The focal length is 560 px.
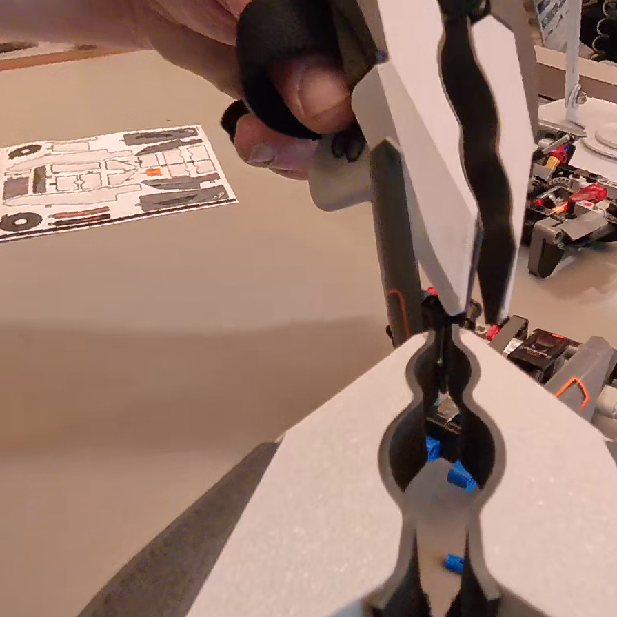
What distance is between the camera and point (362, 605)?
0.208 feet

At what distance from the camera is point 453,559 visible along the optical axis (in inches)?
6.80

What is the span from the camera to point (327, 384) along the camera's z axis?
0.262 metres

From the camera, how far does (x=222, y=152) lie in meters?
0.497

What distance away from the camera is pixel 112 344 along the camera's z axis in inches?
12.04

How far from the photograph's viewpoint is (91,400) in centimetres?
27.3

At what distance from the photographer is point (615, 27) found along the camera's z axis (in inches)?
74.78

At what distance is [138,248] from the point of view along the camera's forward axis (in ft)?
1.256
